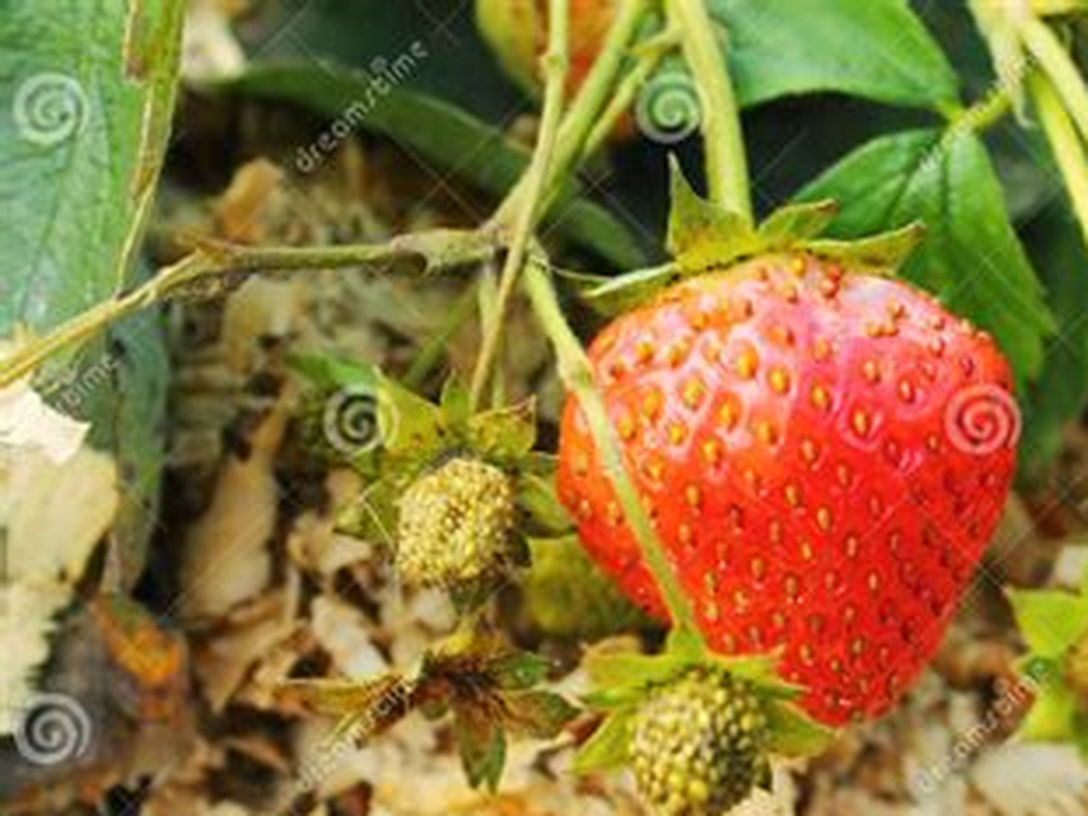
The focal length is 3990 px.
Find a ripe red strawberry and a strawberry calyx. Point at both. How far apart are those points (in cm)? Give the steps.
Ripe red strawberry: pixel (802, 467), depth ≈ 30.7 cm
Strawberry calyx: pixel (739, 243), depth ≈ 31.2 cm
Difference in the image plane ≈ 1.8 cm
Depth difference = 31.2 − 30.7 = 0.5 cm
Total distance = √(difference in the image plane² + depth difference²) = √(1.8² + 0.5²) = 1.9 cm
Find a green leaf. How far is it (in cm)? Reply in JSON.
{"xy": [425, 141], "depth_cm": 36.8}
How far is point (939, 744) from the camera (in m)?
0.367
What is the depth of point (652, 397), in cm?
30.8
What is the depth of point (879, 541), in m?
0.313
